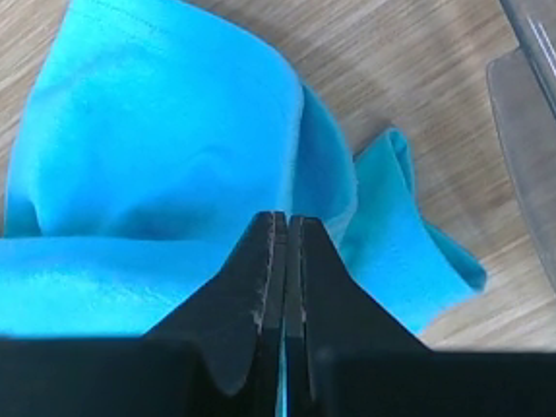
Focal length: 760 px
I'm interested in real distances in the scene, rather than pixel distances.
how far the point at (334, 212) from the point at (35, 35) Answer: I'd say 12.8 cm.
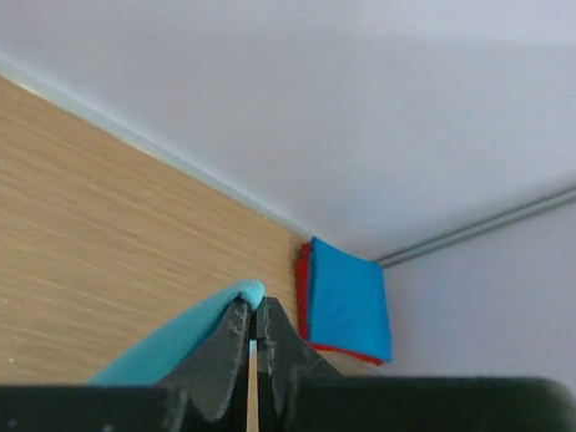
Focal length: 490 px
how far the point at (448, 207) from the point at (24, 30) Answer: I'd say 82.2 cm.
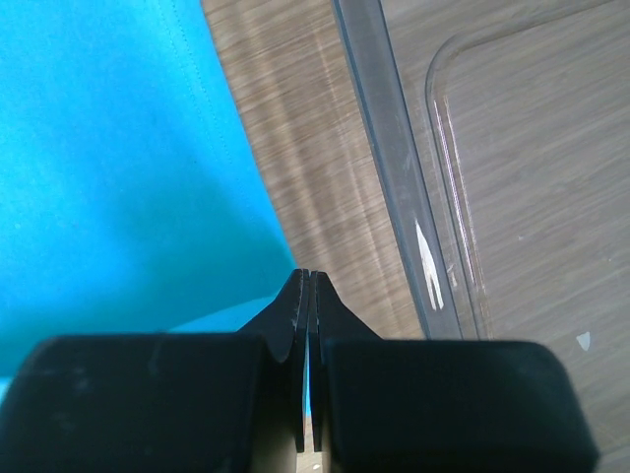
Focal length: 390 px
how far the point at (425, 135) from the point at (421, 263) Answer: I'd say 6.9 cm.
